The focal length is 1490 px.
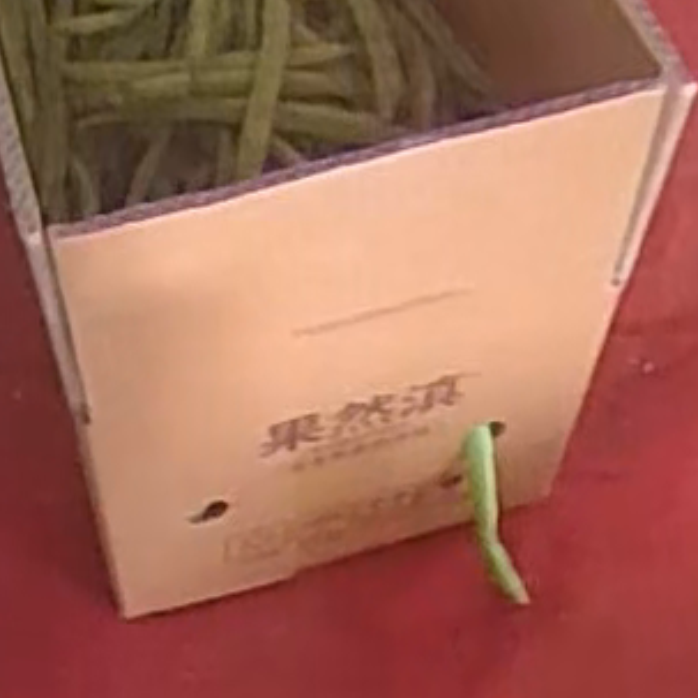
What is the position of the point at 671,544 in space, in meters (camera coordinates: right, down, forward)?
(0.149, 0.090, 0.706)

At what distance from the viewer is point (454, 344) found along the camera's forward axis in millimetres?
546

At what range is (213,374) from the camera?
20.08 inches

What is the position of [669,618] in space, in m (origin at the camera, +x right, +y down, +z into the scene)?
(0.144, 0.121, 0.689)

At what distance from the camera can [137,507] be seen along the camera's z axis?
1.949ft

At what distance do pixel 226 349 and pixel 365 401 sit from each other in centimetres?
8.6

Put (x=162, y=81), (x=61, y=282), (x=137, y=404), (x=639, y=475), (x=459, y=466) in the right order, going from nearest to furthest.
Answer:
1. (x=61, y=282)
2. (x=137, y=404)
3. (x=162, y=81)
4. (x=459, y=466)
5. (x=639, y=475)

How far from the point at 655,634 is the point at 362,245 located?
0.964ft

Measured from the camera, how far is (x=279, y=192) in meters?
0.44

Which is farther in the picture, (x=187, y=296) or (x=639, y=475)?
(x=639, y=475)

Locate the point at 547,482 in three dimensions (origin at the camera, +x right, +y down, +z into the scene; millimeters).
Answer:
(92, 62, 703)

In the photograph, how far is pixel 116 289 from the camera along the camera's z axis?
45.1cm

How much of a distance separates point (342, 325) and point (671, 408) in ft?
0.93

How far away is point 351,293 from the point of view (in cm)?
49.8

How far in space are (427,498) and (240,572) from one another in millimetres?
89

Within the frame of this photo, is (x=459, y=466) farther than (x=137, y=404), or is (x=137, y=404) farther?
(x=459, y=466)

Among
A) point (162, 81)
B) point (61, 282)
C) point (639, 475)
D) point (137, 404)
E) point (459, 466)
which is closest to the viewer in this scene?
point (61, 282)

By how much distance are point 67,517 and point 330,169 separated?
324 millimetres

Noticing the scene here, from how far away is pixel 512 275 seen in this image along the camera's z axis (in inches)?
20.30

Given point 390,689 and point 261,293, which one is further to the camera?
point 390,689

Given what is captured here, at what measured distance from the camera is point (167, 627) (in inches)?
27.11

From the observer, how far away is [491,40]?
0.61 meters

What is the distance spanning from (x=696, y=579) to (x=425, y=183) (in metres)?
0.32
